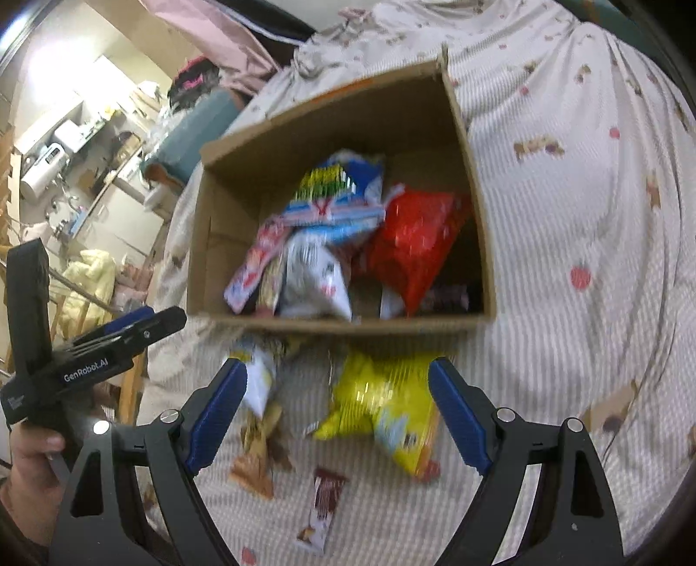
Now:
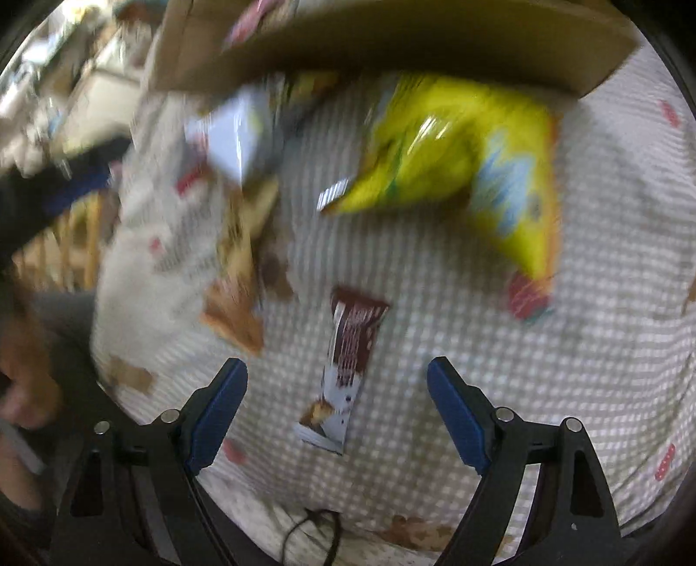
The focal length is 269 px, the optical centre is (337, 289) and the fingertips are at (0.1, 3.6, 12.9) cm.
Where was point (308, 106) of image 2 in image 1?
[297, 351]
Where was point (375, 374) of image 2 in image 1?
[340, 513]
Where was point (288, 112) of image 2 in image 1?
[285, 357]
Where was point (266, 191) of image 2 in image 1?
[275, 412]
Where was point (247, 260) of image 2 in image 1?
[264, 448]
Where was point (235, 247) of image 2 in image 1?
[255, 440]
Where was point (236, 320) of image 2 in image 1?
[255, 479]
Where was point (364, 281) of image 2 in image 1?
[333, 466]
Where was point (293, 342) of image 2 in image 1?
[292, 495]
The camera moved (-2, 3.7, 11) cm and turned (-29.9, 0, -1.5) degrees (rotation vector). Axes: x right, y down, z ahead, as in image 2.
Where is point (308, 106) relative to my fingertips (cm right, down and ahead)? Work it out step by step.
Match in image 1: (297, 351)
Lens distortion: too large to triangulate
Depth ≈ 13.6 cm
Right of the camera ≈ -1.8 cm
Down from the camera ≈ -11.2 cm
From the fingertips = (right, down, depth) - fingertips = (-1.8, -11.2, 13.6) - (0.1, 3.6, 12.9) = (-1.9, -14.8, 0.7) cm
Between the fingers? no
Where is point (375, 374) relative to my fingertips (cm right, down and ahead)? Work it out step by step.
Match in image 1: (340, 513)
Lens distortion: large, but it mostly cancels out here
With the camera's turn undone = (340, 513) rotated by (29.9, 0, 1.5) degrees = (336, 336)
Disparity in x = 336 - 375 = -39 px
Pixels from centre = 336 - 337 = -1 px
Depth = (focal length × move right - pixels from centre × move ahead) / disparity = (269 × (-2) - (-1) × 11) / (-39) = (-538 - (-11)) / (-39) = -527 / (-39) = 13.5 cm
Right of the camera ≈ 2.0 cm
Down from the camera ≈ 4.4 cm
From the fingertips = (right, down, depth) - fingertips = (2.0, 4.4, 13.5) - (0.1, 3.6, 12.9) = (1.9, 0.8, 0.6) cm
Between the fingers? yes
